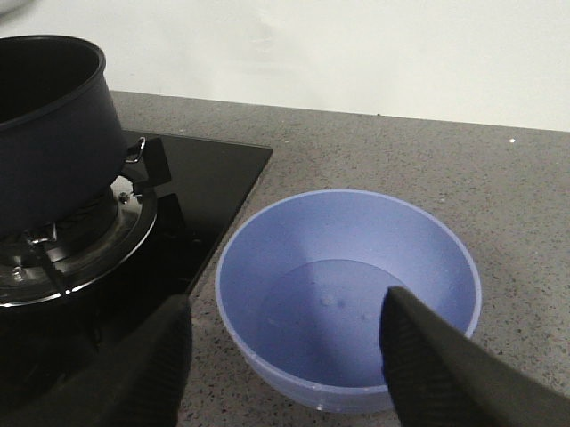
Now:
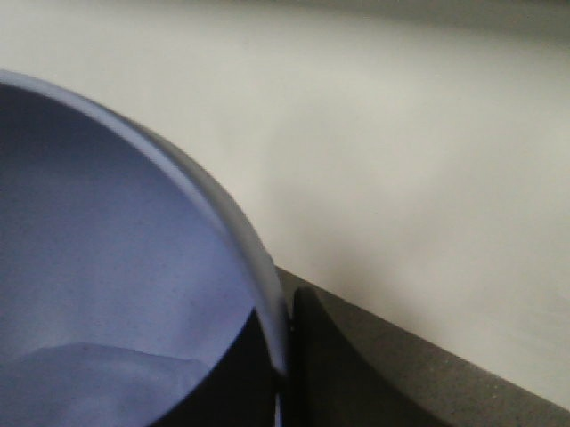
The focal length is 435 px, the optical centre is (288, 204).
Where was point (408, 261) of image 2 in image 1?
[190, 47]
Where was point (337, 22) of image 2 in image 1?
out of view
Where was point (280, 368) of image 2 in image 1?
on the gripper
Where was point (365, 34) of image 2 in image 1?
out of view
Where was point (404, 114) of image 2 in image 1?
out of view
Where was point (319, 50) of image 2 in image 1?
out of view
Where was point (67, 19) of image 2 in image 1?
out of view
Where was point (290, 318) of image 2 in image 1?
on the gripper
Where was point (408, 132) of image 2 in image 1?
out of view
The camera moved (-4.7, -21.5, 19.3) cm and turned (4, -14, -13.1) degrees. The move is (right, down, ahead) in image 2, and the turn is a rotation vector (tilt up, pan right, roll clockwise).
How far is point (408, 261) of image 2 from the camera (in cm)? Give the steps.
In image 1: (190, 47)
Lens distortion: small
Corrected for the turn = (190, 47) rotated by (-4, 14, 13.1) degrees = (331, 77)
Shift in y = 77 - 261 = -184 px
Pixels from centre = 77 - 204 = -127 px
Depth = (focal length · move down - pixels from centre · move ahead) / shift = (435 · (-21.5) - (-127) · 19.3) / (-184) = (-9352.5 - (-2451.1)) / (-184) = -6901.4 / (-184) = 37.5 cm
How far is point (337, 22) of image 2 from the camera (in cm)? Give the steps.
In image 1: out of view, so can't triangulate
Depth by eye ≈ 30.7 cm
